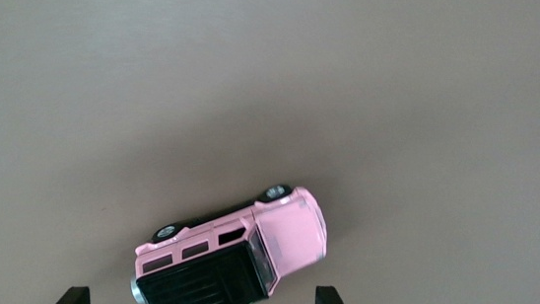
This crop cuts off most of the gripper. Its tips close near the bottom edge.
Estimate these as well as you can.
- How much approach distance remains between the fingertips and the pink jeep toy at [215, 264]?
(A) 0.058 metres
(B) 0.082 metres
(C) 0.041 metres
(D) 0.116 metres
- (A) 0.058 metres
